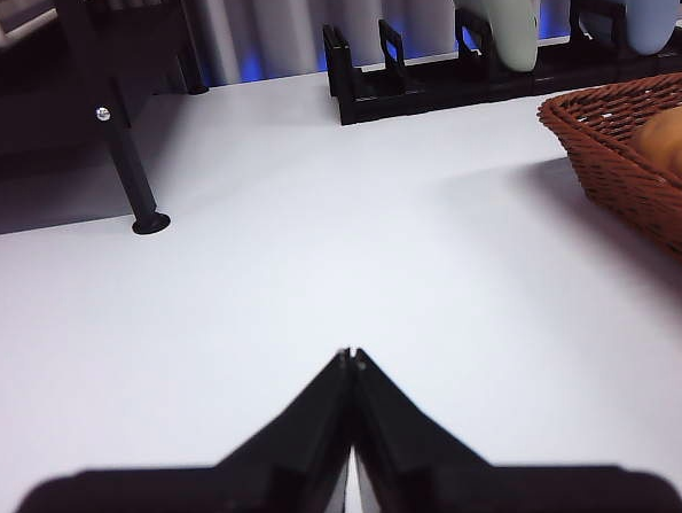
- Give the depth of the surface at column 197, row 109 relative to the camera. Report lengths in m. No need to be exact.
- I'd say 0.66 metres.
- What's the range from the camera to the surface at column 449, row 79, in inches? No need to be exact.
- I'd say 23 inches.
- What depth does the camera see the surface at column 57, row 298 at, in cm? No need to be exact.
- Approximately 35 centimetres.
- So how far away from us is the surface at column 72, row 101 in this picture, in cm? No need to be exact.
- I'd say 35 centimetres.
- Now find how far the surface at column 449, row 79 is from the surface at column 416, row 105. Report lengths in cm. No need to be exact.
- Best guess: 6 centimetres.
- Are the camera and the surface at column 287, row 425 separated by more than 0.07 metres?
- Yes.
